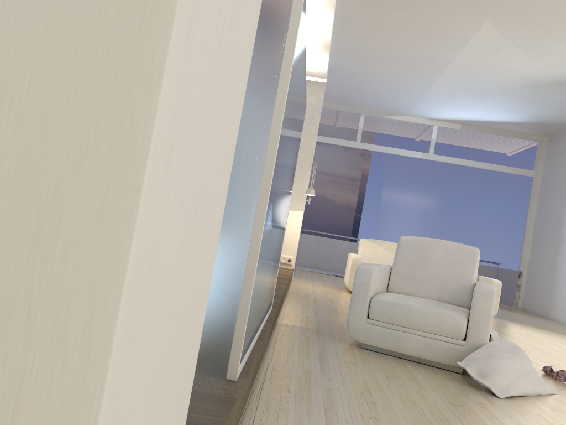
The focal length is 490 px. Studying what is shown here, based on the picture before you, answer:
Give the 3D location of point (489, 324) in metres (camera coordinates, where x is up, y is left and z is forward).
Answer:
(-0.70, -1.30, 3.08)

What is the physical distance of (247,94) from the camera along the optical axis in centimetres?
172

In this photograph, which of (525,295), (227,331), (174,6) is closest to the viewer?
(174,6)

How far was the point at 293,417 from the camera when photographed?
1879 millimetres

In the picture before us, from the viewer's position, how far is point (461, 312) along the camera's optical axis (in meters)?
3.23

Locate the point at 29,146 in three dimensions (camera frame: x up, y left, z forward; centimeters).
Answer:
(5, 19, 37)

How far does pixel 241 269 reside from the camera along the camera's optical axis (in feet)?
5.56

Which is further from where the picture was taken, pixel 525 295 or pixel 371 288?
pixel 525 295

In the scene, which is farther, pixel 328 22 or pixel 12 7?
pixel 328 22

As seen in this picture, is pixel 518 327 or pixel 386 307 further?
pixel 518 327

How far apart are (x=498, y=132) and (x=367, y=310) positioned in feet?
26.9

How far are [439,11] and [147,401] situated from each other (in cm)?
621

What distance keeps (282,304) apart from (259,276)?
2.74 m

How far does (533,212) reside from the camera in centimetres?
1009

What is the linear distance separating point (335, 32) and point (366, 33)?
43cm

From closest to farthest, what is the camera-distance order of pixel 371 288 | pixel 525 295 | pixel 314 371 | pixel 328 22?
pixel 314 371
pixel 371 288
pixel 328 22
pixel 525 295

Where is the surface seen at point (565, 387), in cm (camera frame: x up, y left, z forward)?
(-117, -190, 330)

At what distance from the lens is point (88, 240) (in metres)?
0.37

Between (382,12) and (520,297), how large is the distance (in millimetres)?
6821

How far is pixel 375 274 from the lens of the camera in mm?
3433

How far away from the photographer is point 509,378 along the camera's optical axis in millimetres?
2813

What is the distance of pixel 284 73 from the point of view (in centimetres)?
172

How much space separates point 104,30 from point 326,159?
16.2 metres
